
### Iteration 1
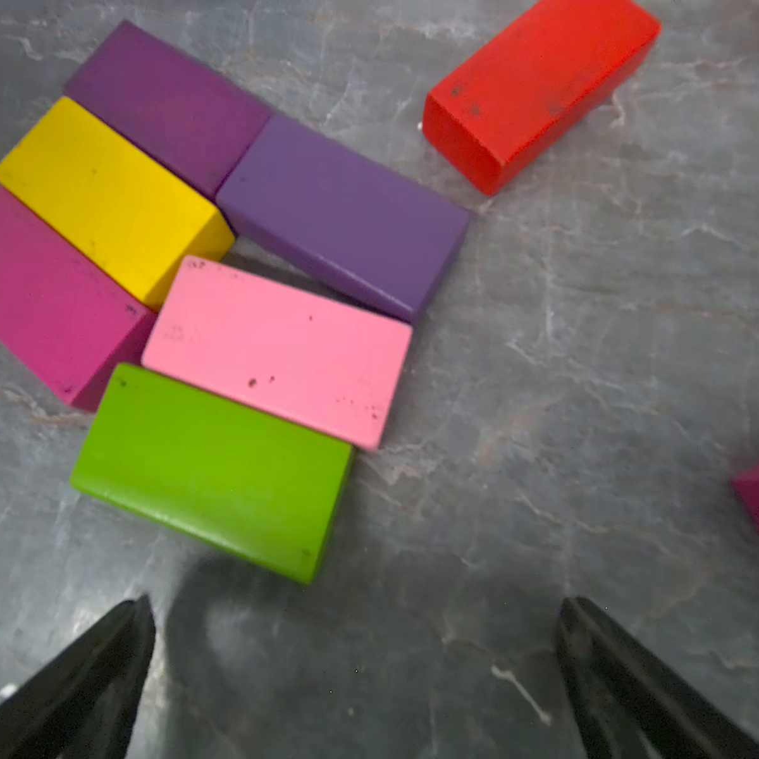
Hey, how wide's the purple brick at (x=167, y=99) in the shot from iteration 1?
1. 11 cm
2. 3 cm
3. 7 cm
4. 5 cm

2. 3 cm


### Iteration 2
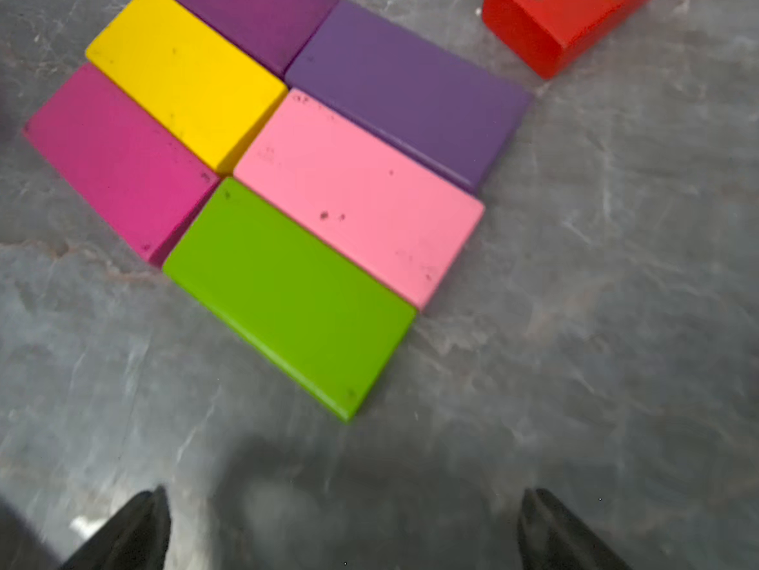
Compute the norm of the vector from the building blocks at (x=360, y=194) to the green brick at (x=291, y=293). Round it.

3 cm

